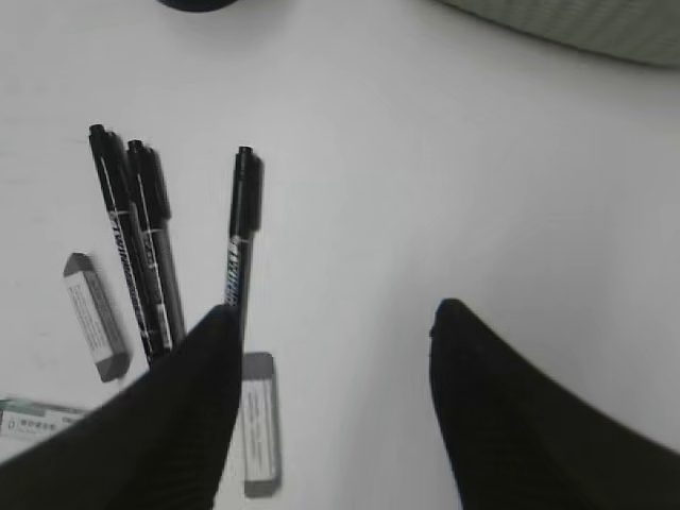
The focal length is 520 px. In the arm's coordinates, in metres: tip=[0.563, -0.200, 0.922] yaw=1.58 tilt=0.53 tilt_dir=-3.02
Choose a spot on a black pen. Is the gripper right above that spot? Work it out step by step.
Black pen: at (150, 197)
Where the gripper would land: (350, 313)
Gap right in the picture ~ -0.098 m
Gap up in the picture ~ 0.058 m
Picture right, in the arm's axes = (cos(yaw), sin(yaw)) = (cos(1.58), sin(1.58)) = (-0.009, 1.000)
Picture up, in the arm's axes = (-sin(yaw), cos(yaw)) = (-1.000, -0.009)
Move = gap right * picture right + gap up * picture up = -0.098 * (-0.009, 1.000) + 0.058 * (-1.000, -0.009) = (-0.057, -0.099) m
New position = tip + move = (0.563, -0.200) + (-0.057, -0.099) = (0.506, -0.299) m
Length of the move = sqrt((-0.057)**2 + (-0.099)**2) = 0.114 m
Lined up (within 0.02 m)? 0.114 >= 0.02, so no
